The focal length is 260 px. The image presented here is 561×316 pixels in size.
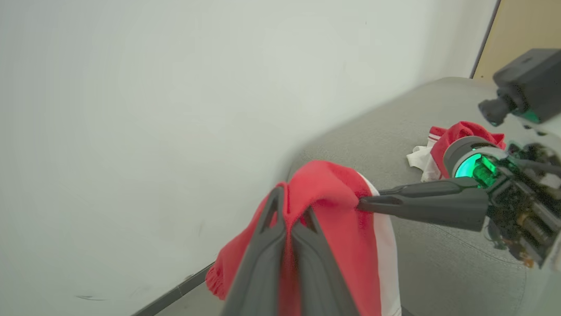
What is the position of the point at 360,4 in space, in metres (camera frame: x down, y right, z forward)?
(-0.398, 0.209, 0.646)

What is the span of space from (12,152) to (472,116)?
102.1 centimetres

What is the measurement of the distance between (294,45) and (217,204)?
415 mm

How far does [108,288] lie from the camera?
525 mm

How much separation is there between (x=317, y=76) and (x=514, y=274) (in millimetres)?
563

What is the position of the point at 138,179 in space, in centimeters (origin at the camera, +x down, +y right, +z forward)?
(3.9, -25.9, 47.4)

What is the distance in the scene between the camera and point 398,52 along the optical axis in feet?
2.859

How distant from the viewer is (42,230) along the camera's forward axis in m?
0.403

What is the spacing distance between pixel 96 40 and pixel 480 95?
115.2 cm

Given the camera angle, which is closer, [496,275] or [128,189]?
[496,275]

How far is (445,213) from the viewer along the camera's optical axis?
0.561 ft

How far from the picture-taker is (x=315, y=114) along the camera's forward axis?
0.725m

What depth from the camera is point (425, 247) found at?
44.7 centimetres

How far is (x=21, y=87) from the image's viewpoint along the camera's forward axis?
0.318 m

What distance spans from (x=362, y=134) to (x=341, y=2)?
324 millimetres

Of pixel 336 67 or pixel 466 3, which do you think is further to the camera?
pixel 466 3

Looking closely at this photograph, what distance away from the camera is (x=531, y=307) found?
1.262ft

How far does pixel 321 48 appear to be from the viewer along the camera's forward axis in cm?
62.6

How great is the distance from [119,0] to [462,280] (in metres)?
0.679

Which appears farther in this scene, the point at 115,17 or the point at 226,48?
the point at 226,48

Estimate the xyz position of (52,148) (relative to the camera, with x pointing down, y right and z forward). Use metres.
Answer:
(-0.014, -0.329, 0.370)

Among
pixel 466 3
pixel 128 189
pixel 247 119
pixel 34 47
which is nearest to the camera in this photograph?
pixel 34 47

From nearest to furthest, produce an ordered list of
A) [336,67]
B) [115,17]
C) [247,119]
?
1. [115,17]
2. [247,119]
3. [336,67]
